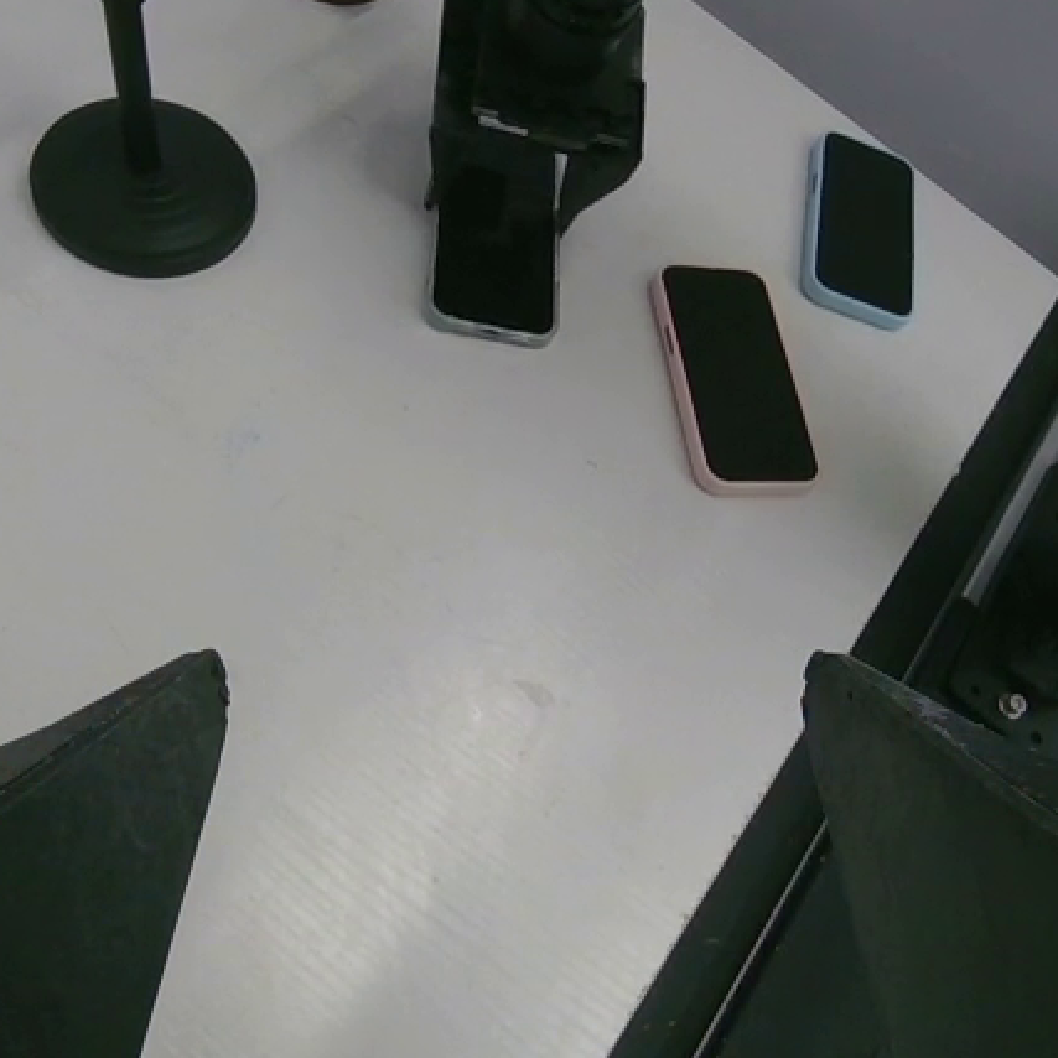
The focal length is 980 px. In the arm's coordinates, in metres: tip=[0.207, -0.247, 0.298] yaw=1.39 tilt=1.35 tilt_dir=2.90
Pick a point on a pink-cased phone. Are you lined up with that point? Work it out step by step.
Pink-cased phone: at (724, 486)
Going straight down, the gripper lands at: (340, 898)
Gap right in the picture ≈ 0.186 m
Gap up in the picture ≈ 0.214 m
Picture right, in the arm's axes = (cos(yaw), sin(yaw)) = (cos(1.39), sin(1.39)) = (0.180, 0.984)
Picture up, in the arm's axes = (-sin(yaw), cos(yaw)) = (-0.984, 0.180)
Move = gap right × picture right + gap up × picture up = 0.186 × (0.180, 0.984) + 0.214 × (-0.984, 0.180) = (-0.177, 0.222) m
New position = tip + move = (0.207, -0.247) + (-0.177, 0.222) = (0.030, -0.025) m
Length of the move = √((-0.177)² + 0.222²) = 0.284 m
Lined up (within 0.02 m)? 0.284 ≥ 0.02, so no
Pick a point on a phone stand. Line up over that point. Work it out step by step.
Phone stand: at (147, 189)
Going straight down, the gripper lands at: (340, 898)
Gap right in the picture ≈ -0.128 m
Gap up in the picture ≈ 0.338 m
Picture right, in the arm's axes = (cos(yaw), sin(yaw)) = (cos(1.39), sin(1.39)) = (0.180, 0.984)
Picture up, in the arm's axes = (-sin(yaw), cos(yaw)) = (-0.984, 0.180)
Move = gap right × picture right + gap up × picture up = -0.128 × (0.180, 0.984) + 0.338 × (-0.984, 0.180) = (-0.356, -0.065) m
New position = tip + move = (0.207, -0.247) + (-0.356, -0.065) = (-0.149, -0.312) m
Length of the move = √((-0.356)² + (-0.065)²) = 0.362 m
Lined up to begin with (within 0.02 m)? 0.362 ≥ 0.02, so no
